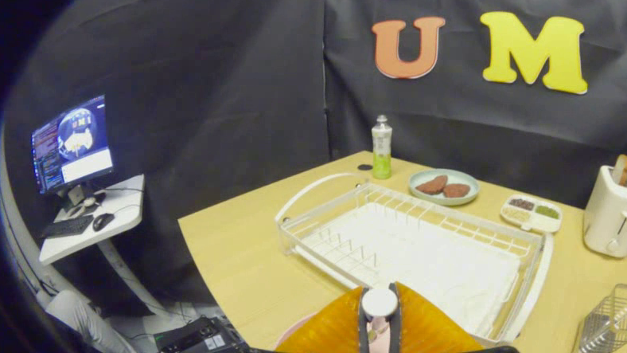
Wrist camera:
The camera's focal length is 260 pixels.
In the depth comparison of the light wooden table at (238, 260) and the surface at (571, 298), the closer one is the surface at (571, 298).
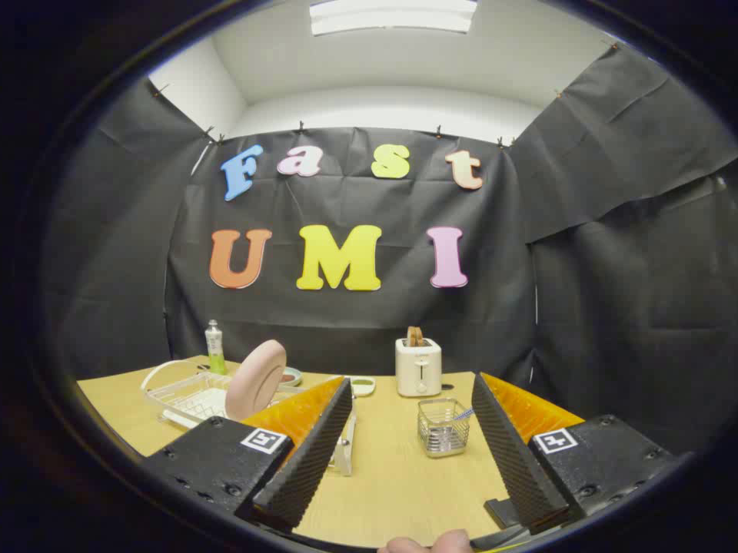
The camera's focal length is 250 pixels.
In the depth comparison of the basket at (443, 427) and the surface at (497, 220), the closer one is the basket at (443, 427).
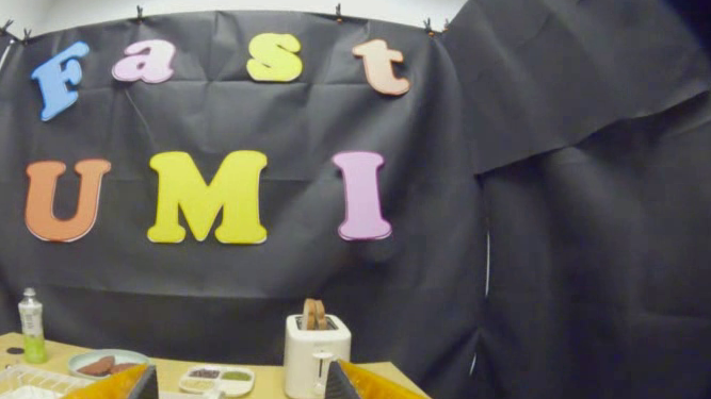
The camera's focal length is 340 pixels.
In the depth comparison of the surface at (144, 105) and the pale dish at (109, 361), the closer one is the pale dish at (109, 361).
